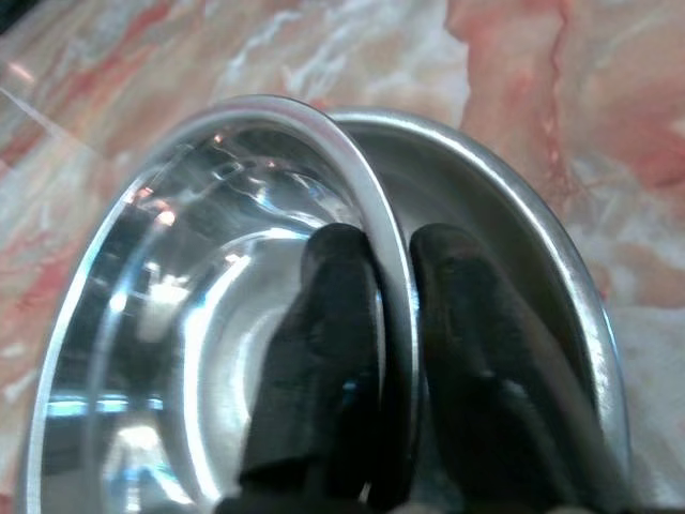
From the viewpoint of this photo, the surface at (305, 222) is 150 mm away.
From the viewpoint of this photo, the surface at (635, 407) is 104 mm away.
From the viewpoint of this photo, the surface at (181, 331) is 171 mm away.
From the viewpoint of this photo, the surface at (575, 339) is 110 mm away.
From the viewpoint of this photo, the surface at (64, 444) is 150 mm away.
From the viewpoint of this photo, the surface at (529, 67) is 173 mm away.
